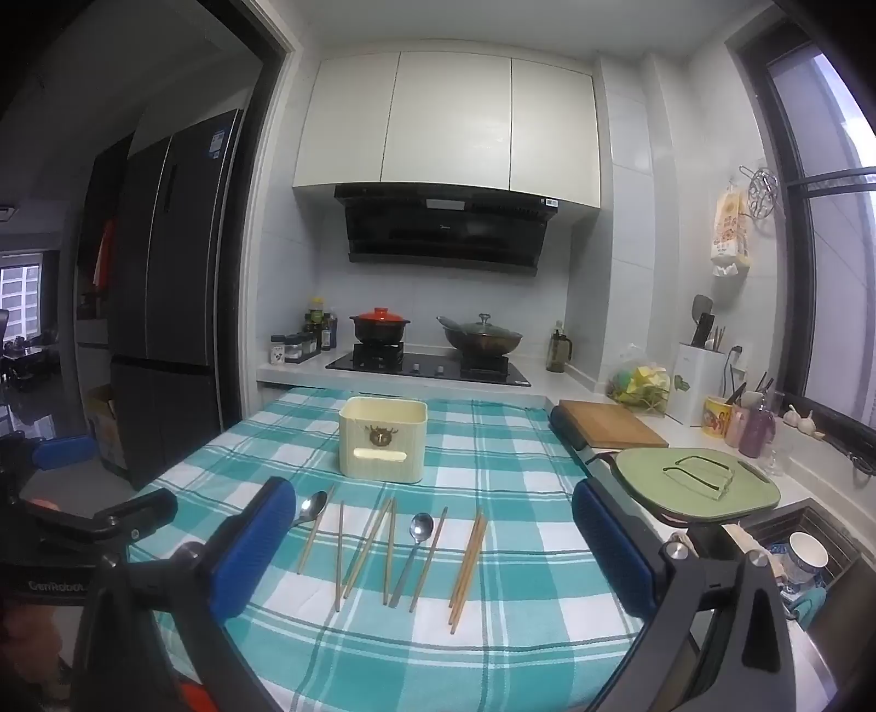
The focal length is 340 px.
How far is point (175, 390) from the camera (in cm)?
108.9
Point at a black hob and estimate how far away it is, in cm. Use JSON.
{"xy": [366, 359], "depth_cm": 131.9}
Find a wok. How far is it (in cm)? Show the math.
Location: (482, 339)
Edge pixels: (445, 335), (521, 335)
Size in pixels = 521 − 445 = 76 px
Real size ≈ 29.7 cm
Distance = focal length × real size / size in pixels = 340 × 29.7 / 76 = 132.9 cm
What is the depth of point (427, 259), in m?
1.488
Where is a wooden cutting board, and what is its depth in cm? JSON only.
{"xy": [609, 426], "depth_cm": 74.0}
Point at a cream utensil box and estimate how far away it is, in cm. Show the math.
Location: (381, 431)
Edge pixels: (340, 435), (424, 442)
Size in pixels = √((424 − 340)² + (442 − 435)²) = 84 px
Real size ≈ 15.3 cm
Distance = focal length × real size / size in pixels = 340 × 15.3 / 84 = 61.9 cm
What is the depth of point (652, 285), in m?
1.030
